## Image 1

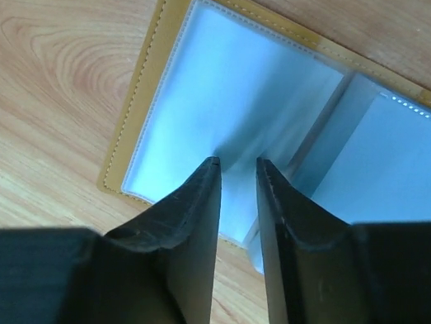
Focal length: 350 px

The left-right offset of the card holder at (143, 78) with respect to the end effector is 3.5 centimetres to the left.
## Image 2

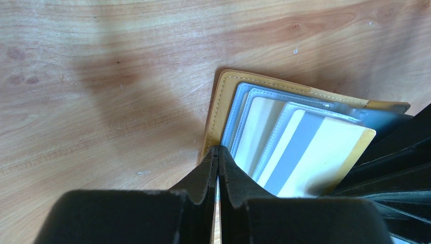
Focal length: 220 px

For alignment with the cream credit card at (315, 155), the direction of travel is right.
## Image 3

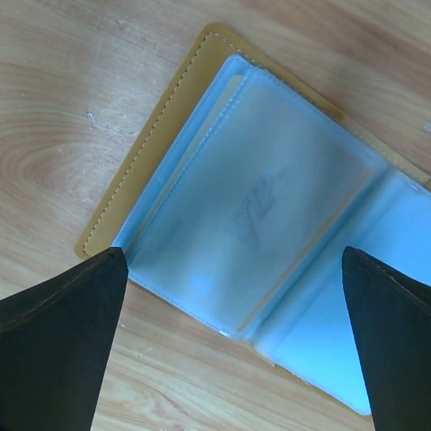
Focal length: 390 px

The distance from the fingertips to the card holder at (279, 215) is 2.9 centimetres.
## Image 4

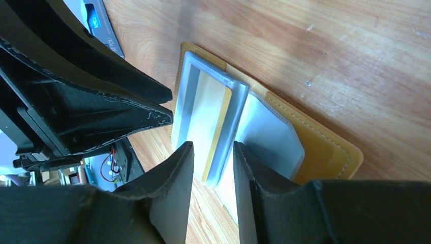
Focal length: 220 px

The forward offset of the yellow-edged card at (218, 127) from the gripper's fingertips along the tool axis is 1.5 centimetres.
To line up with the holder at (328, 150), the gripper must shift right.
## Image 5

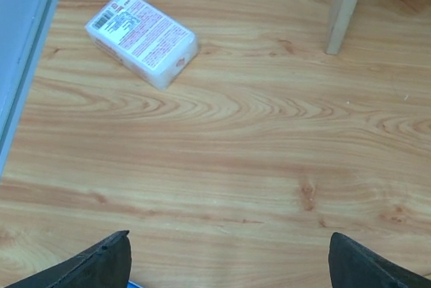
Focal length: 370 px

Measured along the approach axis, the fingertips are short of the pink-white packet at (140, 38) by 30.5 centimetres.
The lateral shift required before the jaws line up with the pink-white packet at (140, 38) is 10.0 centimetres to the left.
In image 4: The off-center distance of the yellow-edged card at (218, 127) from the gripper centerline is 0.9 centimetres to the right.
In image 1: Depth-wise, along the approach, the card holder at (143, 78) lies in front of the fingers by 2.6 centimetres.
